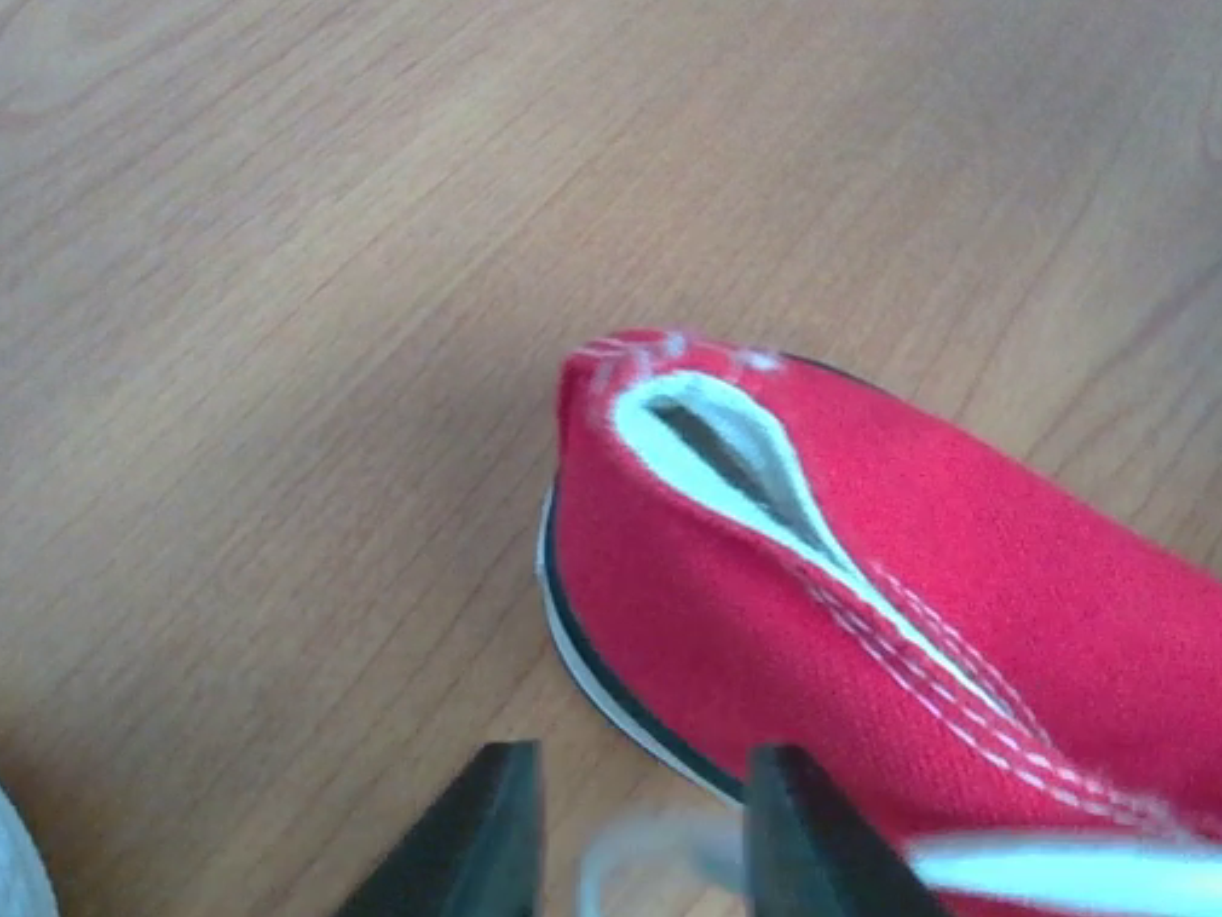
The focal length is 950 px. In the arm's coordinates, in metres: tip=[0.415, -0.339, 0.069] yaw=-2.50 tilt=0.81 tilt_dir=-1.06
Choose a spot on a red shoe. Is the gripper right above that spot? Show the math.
Red shoe: at (785, 560)
Where the gripper would land: (598, 812)
Error right in the image ≈ 0.013 m
Error up in the image ≈ 0.023 m
Image right, in the arm's axes = (cos(yaw), sin(yaw)) = (cos(-2.50), sin(-2.50)) = (-0.801, -0.598)
Image up, in the arm's axes = (-sin(yaw), cos(yaw)) = (0.598, -0.801)
Move = error right × image right + error up × image up = 0.013 × (-0.801, -0.598) + 0.023 × (0.598, -0.801) = (0.003, -0.026) m
New position = tip + move = (0.415, -0.339) + (0.003, -0.026) = (0.418, -0.365) m
Length of the move = √(0.003² + (-0.026)²) = 0.026 m
Lined up (within 0.02 m)? 0.026 ≥ 0.02, so no
